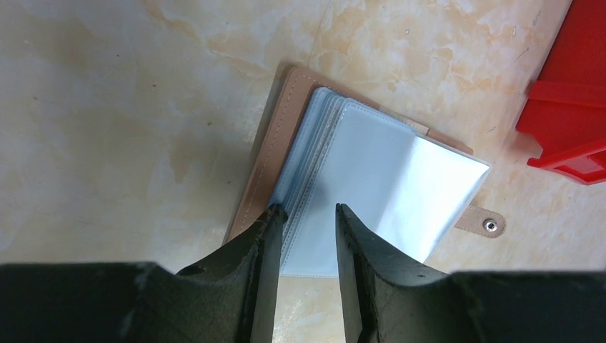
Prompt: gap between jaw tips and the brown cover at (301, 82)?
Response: 61 mm

